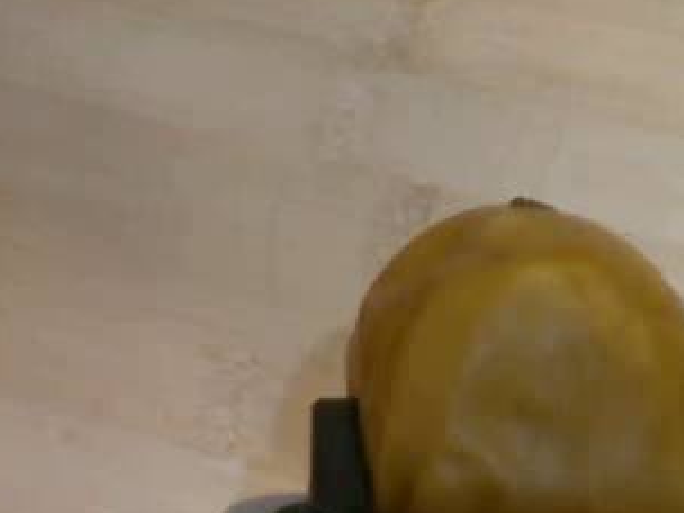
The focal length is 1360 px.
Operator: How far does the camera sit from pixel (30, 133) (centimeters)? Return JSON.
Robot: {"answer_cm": 31.4}
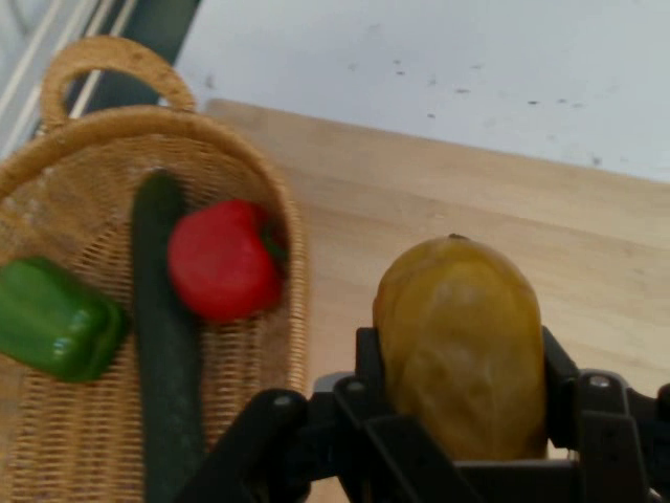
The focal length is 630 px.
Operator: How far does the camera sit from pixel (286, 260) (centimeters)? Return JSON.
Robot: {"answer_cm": 38.5}
